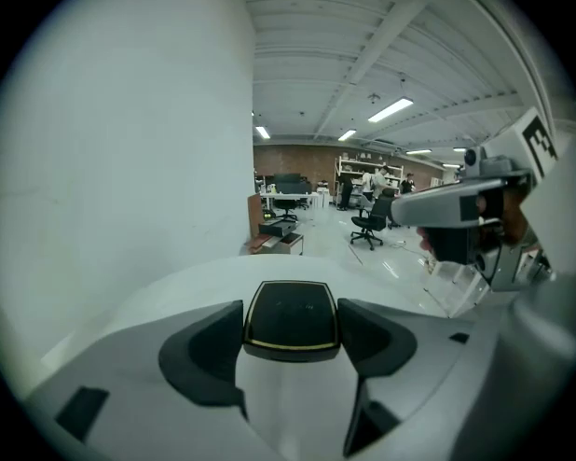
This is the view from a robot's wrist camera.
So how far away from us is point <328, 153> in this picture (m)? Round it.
In camera coordinates, point <328, 153> has a depth of 4.7 m.
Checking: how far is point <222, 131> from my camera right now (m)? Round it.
Along the camera's viewing axis, point <222, 131> is 0.6 m out.
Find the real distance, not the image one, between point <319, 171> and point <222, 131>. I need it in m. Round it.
The distance separating point <319, 171> and point <222, 131> is roughly 4.8 m.
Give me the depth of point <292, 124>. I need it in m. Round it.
The depth of point <292, 124> is 3.9 m.
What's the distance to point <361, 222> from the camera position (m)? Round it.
The picture puts point <361, 222> at a depth of 2.5 m.
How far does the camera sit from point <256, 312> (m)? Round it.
The distance between the lens and point <256, 312> is 0.1 m.
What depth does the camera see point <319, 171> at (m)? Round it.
The camera sees point <319, 171> at a depth of 4.9 m.
